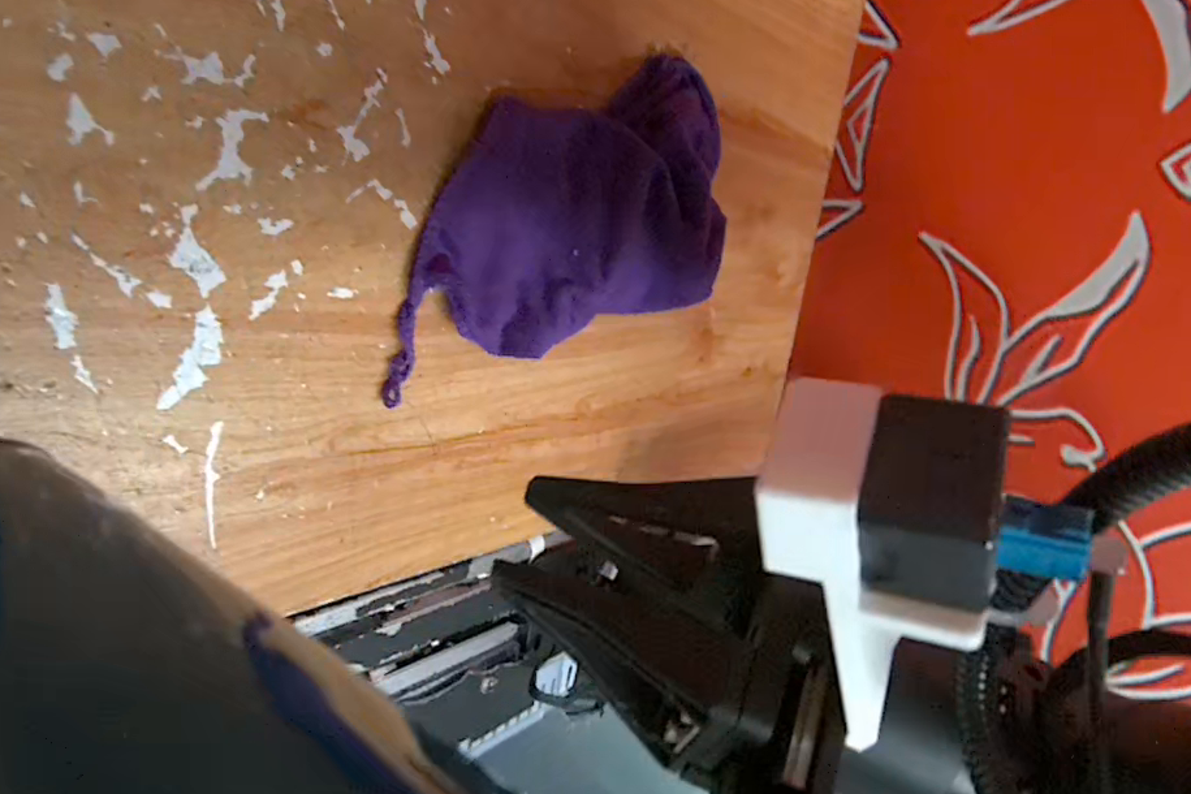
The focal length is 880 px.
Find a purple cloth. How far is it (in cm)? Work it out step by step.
Position in the image: (575, 221)
Edge pixels: (497, 101), (576, 332)
Size in pixels = sqrt((576 - 497)^2 + (332 - 101)^2) = 244 px
Real size: about 12.1 cm
Depth = focal length * real size / size in pixels = 880 * 12.1 / 244 = 43.6 cm
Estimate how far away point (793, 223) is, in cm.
71.0
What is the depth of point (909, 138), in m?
0.782
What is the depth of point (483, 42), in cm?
39.8
